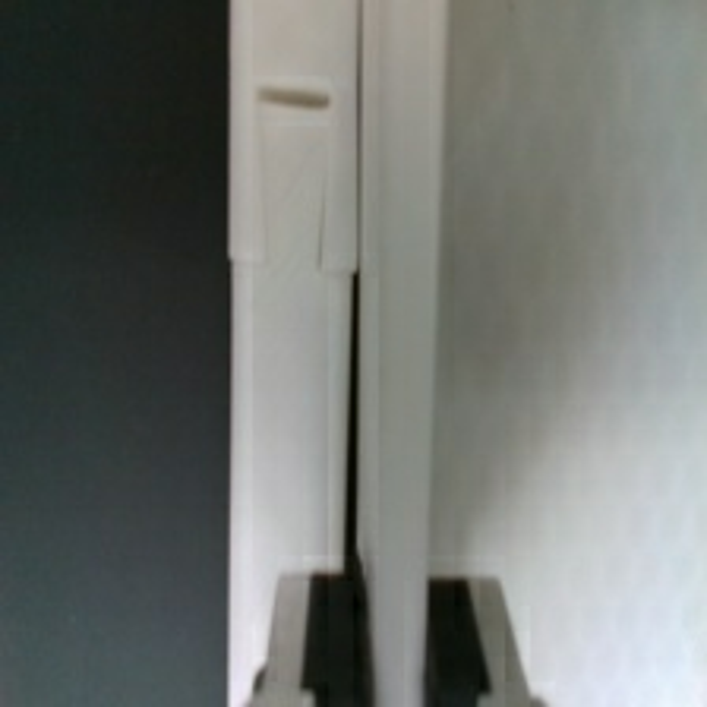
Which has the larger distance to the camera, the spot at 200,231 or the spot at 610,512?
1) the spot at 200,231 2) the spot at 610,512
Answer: 2
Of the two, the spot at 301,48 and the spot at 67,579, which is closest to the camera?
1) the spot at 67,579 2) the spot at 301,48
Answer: 2
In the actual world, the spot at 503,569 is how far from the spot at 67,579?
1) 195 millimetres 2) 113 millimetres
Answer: 2
